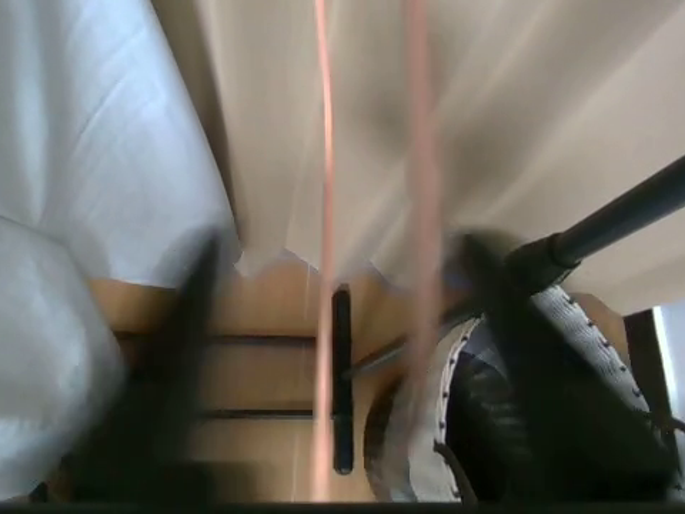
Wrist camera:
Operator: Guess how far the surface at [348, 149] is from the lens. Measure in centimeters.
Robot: around 66.4 cm
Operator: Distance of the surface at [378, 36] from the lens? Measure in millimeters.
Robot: around 467 mm
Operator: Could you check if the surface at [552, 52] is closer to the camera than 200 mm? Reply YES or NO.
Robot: NO
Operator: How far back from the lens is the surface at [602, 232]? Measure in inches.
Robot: around 9.8 in
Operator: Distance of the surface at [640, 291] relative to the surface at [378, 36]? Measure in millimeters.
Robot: around 939 mm
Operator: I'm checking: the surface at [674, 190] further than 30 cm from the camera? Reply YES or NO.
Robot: NO
